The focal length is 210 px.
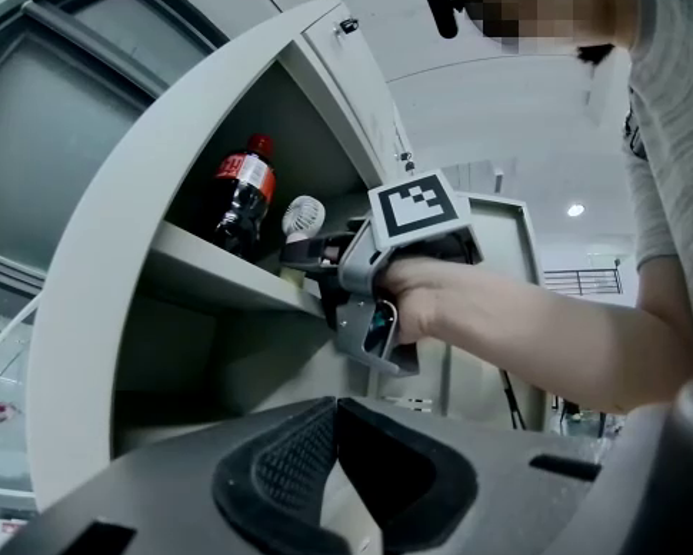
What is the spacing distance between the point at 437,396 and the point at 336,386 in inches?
5.41

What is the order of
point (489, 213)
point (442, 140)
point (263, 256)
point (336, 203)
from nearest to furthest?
point (489, 213) → point (336, 203) → point (263, 256) → point (442, 140)

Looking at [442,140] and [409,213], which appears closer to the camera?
[409,213]

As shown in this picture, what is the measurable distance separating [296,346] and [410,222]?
0.899ft

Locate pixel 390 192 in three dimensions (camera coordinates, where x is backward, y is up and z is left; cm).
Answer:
(-17.1, 7.0, -3.6)

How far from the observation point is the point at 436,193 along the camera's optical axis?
0.154 m

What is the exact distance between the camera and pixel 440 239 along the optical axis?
163mm

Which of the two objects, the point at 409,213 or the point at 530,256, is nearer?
the point at 409,213

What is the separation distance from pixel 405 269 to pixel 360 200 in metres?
0.270

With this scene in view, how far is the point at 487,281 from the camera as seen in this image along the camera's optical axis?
13.1cm

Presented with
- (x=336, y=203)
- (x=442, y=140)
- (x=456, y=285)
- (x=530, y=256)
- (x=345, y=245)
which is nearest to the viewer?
(x=456, y=285)

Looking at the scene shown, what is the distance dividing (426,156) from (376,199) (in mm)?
2094

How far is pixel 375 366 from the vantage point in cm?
14.6

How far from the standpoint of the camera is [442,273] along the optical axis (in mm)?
146

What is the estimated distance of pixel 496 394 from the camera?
227mm

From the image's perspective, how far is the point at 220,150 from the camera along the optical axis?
0.313 meters

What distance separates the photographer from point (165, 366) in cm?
34.8

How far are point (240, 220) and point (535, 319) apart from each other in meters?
0.231

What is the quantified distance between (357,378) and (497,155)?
2.151 meters

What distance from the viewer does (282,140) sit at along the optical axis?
301 millimetres

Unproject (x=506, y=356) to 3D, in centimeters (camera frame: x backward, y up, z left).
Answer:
(-11.6, -4.9, -10.4)

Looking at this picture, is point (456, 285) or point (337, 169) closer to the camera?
point (456, 285)

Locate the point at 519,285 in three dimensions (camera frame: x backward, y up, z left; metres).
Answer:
(-0.122, -0.003, -0.114)
